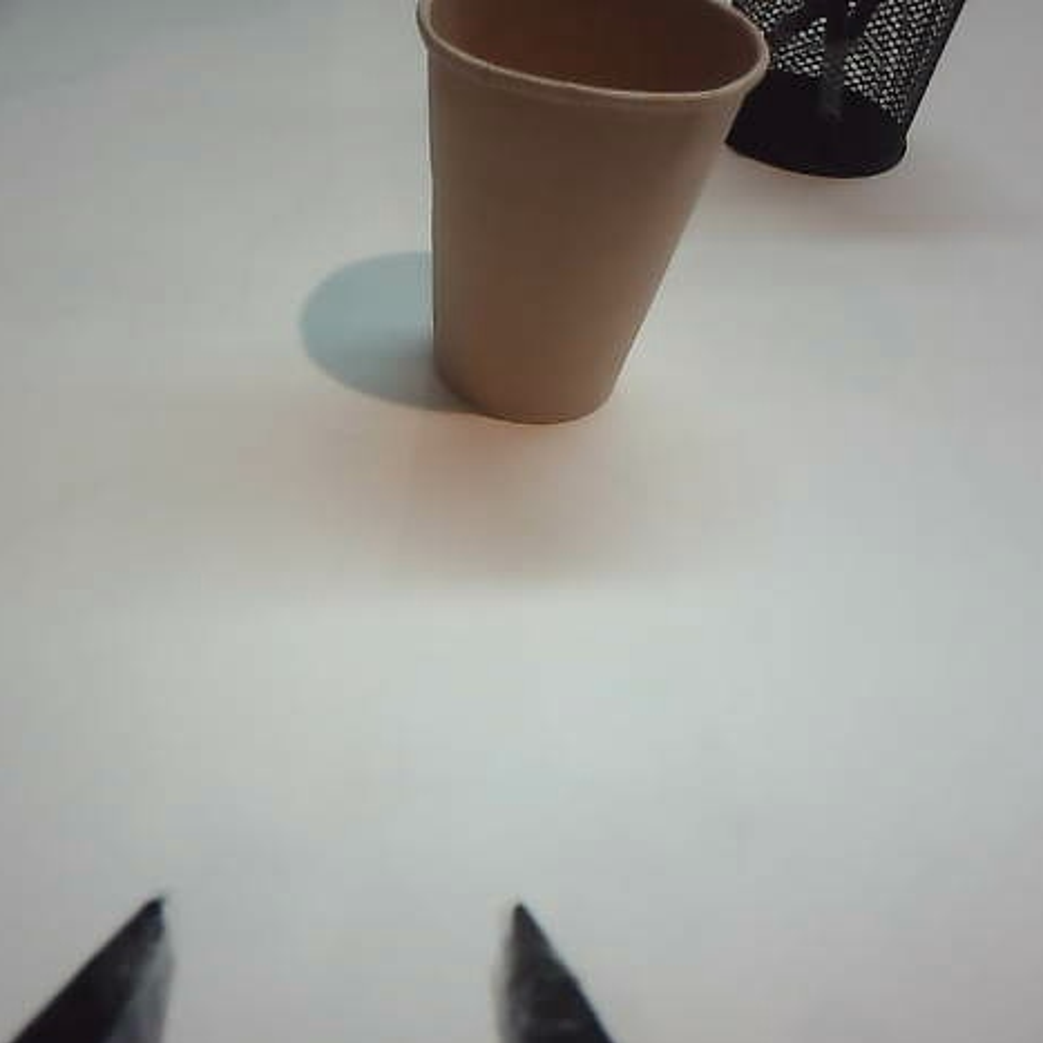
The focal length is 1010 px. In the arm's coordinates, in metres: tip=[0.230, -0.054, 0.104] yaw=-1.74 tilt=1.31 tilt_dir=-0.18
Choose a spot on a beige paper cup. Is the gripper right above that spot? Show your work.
Beige paper cup: at (581, 112)
Going straight down, the gripper lands: below the image
Error right in the image ≈ 0.034 m
Error up in the image ≈ 0.161 m
Image right, in the arm's axes = (cos(yaw), sin(yaw)) = (cos(-1.74), sin(-1.74)) = (-0.168, -0.986)
Image up, in the arm's axes = (-sin(yaw), cos(yaw)) = (0.986, -0.168)
Move = error right × image right + error up × image up = 0.034 × (-0.168, -0.986) + 0.161 × (0.986, -0.168) = (0.153, -0.061) m
New position = tip + move = (0.230, -0.054) + (0.153, -0.061) = (0.383, -0.115) m
Length of the move = √(0.153² + (-0.061)²) = 0.165 m
Lined up (within 0.02 m)? 0.165 ≥ 0.02, so no
